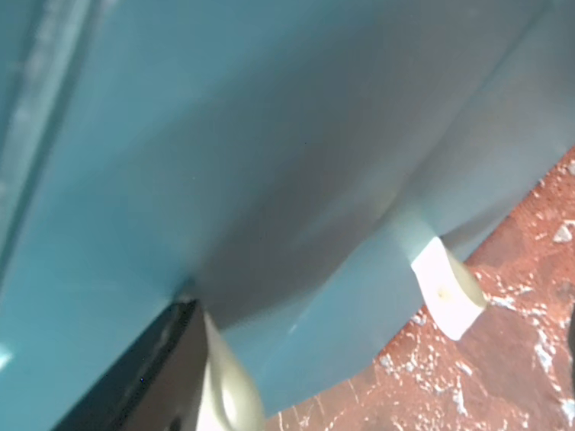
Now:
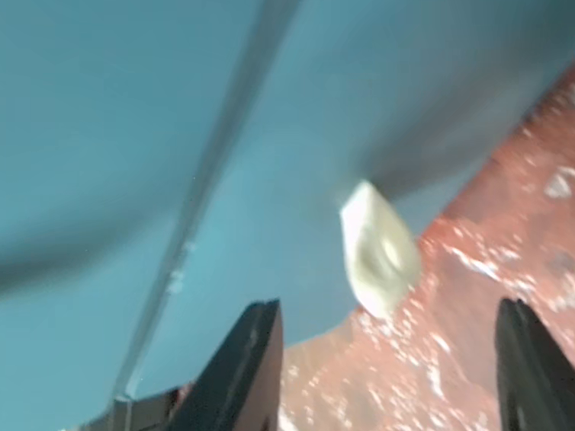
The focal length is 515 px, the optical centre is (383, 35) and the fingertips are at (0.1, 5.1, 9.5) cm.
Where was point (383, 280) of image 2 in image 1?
[458, 313]
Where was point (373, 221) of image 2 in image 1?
[447, 265]
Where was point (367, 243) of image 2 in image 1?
[443, 283]
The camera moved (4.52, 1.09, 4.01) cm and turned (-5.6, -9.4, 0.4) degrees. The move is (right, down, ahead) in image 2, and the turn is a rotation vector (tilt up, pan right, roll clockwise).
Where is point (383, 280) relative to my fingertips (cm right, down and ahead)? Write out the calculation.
Match in image 1: (458, 313)
Lens distortion: small
Without the rotation = (458, 313) rotated by (5.6, 9.4, -0.4) degrees = (543, 259)
Parallax in x = 543 - 383 = 160 px
Pixels from centre = 543 - 383 = 160 px
Depth = (focal length * move right - pixels from centre * move ahead) / parallax = (515 * 4.52 - 160 * 4.01) / 160 = (2327.8 - 641.6) / 160 = 1686.2 / 160 = 10.5 cm
Right of the camera ~ 0.0 cm
Down from the camera ~ 4.7 cm
Offset = (right, down, depth) - fingertips = (0.0, 4.7, 10.5) - (0.1, 5.1, 9.5) = (-0.1, -0.4, 1.0) cm
Is that point where the fingertips would close? maybe
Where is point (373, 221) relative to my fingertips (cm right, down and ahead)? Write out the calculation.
Match in image 1: (447, 265)
Lens distortion: small
Without the rotation = (447, 265) rotated by (5.6, 9.4, -0.4) degrees = (533, 213)
Parallax in x = 533 - 373 = 160 px
Pixels from centre = 533 - 383 = 150 px
Depth = (focal length * move right - pixels from centre * move ahead) / parallax = (515 * 4.52 - 150 * 4.01) / 160 = (2327.8 - 601.5) / 160 = 1726.3 / 160 = 10.8 cm
Right of the camera ~ -0.2 cm
Down from the camera ~ 3.6 cm
Offset = (right, down, depth) - fingertips = (-0.2, 3.6, 10.8) - (0.1, 5.1, 9.5) = (-0.3, -1.5, 1.3) cm
Is that point where the fingertips would close? no
